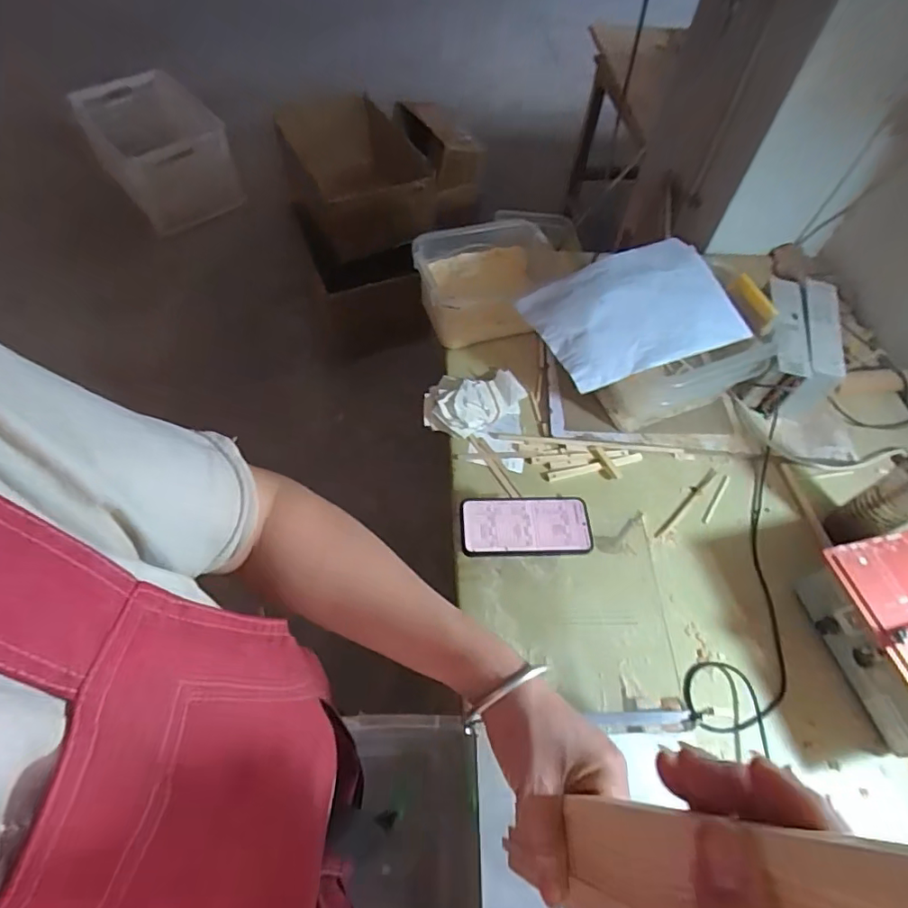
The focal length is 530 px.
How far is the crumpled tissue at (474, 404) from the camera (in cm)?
87.6
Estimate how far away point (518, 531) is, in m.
0.680
